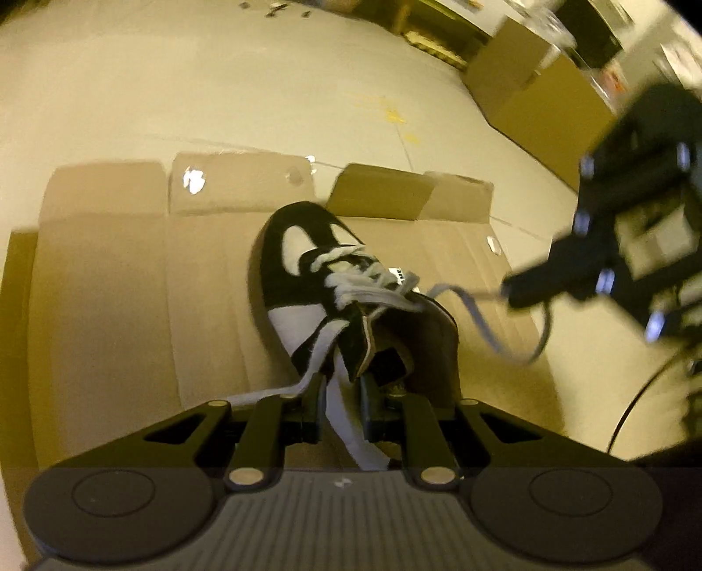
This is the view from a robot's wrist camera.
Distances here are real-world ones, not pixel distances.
[INFO] Euclidean distance pixel (614,351) to pixel (259,418): 0.776 m.
[INFO] nearer the camera, pixel (557,423) or pixel (193,379): Pixel (193,379).
[INFO] measured distance pixel (484,267) to pixel (557,423): 0.238 m.
[INFO] sensor-to-pixel (428,509) distance: 0.048 m.
[INFO] pixel (259,418) camera depth: 0.085 m.
[INFO] real distance pixel (428,509) to pixel (149,341): 0.216 m.
[INFO] lens-to-pixel (614,351) distance: 0.532 m.
